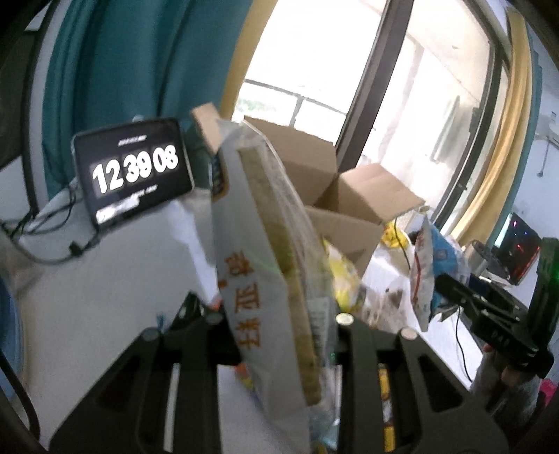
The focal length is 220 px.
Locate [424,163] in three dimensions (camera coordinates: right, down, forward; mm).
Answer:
(1361, -582, 1590)

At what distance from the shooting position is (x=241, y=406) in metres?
0.166

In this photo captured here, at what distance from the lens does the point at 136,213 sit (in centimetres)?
33.4

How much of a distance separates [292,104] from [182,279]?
1934 millimetres

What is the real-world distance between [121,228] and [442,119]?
7.071 ft

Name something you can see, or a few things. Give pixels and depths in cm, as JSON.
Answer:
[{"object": "tablet", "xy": [135, 171], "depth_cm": 32.2}, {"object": "counter", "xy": [115, 279], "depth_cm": 22.8}]

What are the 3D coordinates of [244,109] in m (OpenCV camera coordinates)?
(-0.288, -1.041, 1.700)

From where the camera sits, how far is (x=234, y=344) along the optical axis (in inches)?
2.83

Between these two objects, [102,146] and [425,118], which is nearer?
[102,146]

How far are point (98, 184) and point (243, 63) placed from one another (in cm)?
36.4

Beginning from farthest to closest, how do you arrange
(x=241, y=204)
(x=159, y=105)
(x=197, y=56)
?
(x=159, y=105), (x=197, y=56), (x=241, y=204)

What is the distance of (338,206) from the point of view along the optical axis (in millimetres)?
501

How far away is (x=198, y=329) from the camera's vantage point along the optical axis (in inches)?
2.87

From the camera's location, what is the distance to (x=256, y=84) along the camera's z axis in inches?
62.14

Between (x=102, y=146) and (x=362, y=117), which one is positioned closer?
(x=102, y=146)

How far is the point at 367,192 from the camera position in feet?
1.423

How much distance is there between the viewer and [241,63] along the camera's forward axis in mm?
346

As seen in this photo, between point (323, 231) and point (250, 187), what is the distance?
248 mm
